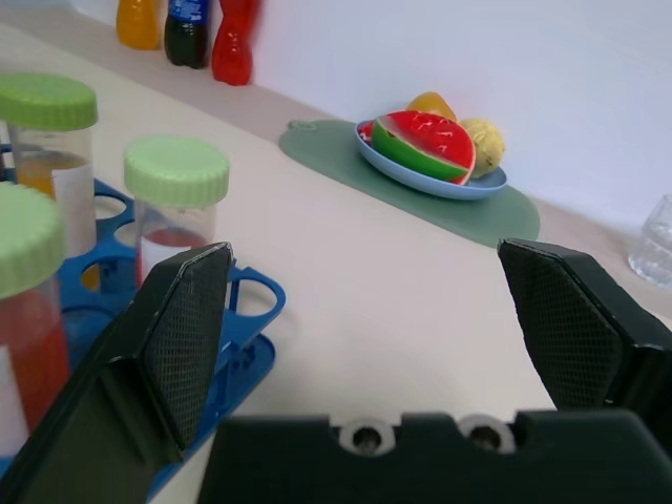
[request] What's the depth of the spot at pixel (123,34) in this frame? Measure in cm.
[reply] approximately 67.1 centimeters
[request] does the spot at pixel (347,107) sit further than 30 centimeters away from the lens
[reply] yes
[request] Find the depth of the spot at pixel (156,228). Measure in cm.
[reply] approximately 14.6 centimeters
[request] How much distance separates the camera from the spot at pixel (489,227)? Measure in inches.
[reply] approximately 17.2 inches
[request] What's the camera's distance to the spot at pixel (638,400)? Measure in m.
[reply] approximately 0.062 meters
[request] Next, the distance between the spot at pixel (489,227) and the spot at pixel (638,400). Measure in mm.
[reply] approximately 398 millimeters
